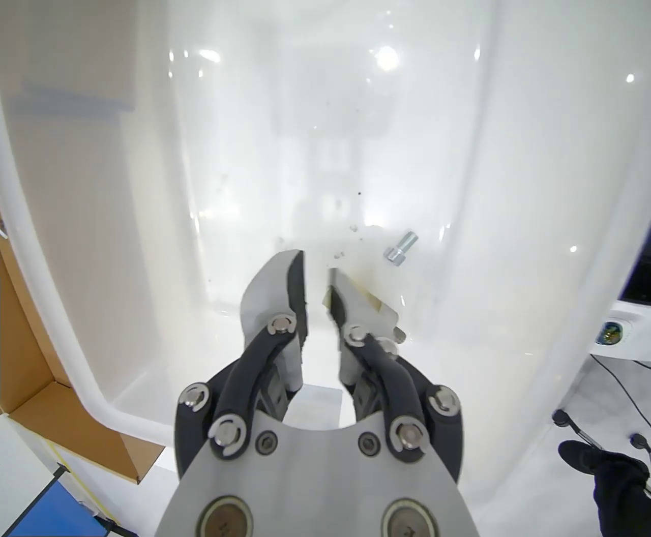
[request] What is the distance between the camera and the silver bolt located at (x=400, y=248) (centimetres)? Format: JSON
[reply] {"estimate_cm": 15.3}
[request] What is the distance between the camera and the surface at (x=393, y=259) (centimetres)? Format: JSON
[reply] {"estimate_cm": 15.7}
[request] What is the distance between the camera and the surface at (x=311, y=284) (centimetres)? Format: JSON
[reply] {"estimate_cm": 17.3}
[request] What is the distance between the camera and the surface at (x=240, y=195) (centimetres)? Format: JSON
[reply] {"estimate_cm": 16.2}
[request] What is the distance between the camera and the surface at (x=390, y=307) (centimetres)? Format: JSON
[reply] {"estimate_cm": 16.9}
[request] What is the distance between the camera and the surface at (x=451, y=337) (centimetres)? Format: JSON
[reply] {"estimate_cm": 16.8}
